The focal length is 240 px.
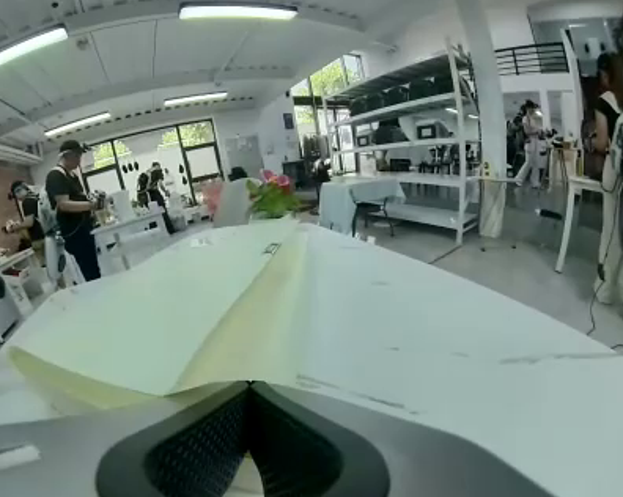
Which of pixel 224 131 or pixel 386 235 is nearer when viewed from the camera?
pixel 386 235

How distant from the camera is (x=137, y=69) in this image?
244.2cm

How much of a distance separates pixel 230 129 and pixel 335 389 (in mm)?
5681

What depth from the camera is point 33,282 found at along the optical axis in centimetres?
197.4

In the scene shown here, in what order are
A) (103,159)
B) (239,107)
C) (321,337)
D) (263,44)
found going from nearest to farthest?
(321,337)
(263,44)
(103,159)
(239,107)

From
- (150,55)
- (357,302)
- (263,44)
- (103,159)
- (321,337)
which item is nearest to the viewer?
(321,337)

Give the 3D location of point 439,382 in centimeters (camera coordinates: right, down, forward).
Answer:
(10.5, 10.2, 16.8)

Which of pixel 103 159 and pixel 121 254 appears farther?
pixel 103 159

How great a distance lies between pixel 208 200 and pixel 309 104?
3.404 m

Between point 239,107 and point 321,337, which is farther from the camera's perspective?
point 239,107

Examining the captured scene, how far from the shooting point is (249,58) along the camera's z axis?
335.7 cm

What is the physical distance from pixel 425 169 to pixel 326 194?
234.7 cm

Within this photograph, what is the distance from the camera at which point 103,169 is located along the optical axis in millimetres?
3678

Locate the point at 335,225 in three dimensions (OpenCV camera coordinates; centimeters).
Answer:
(27.8, -25.8, 274.0)

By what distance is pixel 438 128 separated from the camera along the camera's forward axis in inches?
94.13

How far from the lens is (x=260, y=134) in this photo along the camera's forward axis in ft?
16.881

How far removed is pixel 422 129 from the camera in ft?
8.296

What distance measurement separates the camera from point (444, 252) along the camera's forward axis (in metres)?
2.275

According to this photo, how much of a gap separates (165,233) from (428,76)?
3347mm

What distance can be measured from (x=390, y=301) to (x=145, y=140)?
5.659 metres

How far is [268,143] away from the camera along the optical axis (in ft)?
17.329

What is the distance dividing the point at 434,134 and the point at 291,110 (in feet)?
13.126

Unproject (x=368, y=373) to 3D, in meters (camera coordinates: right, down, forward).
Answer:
(0.051, 0.102, 0.186)
